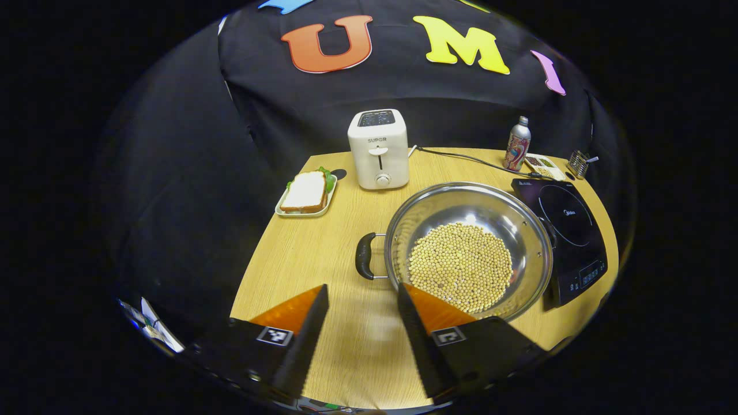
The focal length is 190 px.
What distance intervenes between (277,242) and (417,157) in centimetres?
46.2

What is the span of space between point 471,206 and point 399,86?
19.81 inches

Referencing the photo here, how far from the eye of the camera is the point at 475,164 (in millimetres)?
460

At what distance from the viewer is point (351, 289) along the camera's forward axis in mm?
267

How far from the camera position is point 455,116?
53.7cm

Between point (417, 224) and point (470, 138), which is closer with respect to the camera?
point (417, 224)

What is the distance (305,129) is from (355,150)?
0.388 meters

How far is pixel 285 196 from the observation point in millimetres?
430

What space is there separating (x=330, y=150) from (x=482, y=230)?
0.603 metres

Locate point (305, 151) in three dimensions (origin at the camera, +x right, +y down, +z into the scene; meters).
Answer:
(-0.253, -0.271, 0.677)

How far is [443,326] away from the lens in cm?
7.1

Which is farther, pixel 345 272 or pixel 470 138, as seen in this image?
pixel 470 138

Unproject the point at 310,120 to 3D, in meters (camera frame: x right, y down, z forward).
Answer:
(-0.210, -0.375, 0.576)

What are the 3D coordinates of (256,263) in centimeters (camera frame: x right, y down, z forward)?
(-23.1, 12.2, 32.0)

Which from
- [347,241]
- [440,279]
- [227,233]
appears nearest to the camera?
[440,279]

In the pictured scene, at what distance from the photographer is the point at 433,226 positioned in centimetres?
31.6

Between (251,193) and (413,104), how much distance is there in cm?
74.2

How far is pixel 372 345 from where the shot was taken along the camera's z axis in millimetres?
193

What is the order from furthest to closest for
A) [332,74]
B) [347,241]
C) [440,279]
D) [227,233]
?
1. [227,233]
2. [332,74]
3. [347,241]
4. [440,279]

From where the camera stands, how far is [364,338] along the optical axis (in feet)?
0.666

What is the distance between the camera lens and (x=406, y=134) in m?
0.337

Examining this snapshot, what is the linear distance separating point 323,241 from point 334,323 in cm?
17.4

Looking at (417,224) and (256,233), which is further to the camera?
(256,233)
